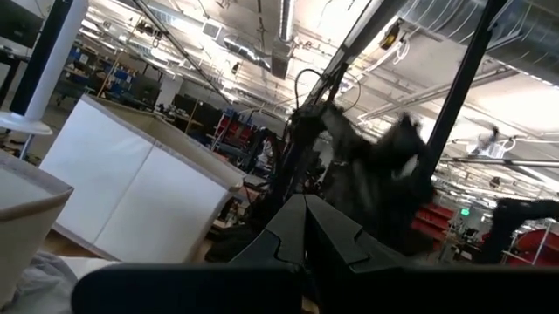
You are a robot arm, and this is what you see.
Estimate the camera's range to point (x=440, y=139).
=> 75.0 centimetres
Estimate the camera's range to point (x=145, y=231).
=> 46.4 centimetres
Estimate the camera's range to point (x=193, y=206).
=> 46.4 centimetres
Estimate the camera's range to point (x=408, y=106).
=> 476.5 centimetres
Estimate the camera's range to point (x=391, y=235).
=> 36.4 centimetres
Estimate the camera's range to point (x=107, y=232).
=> 46.2 centimetres
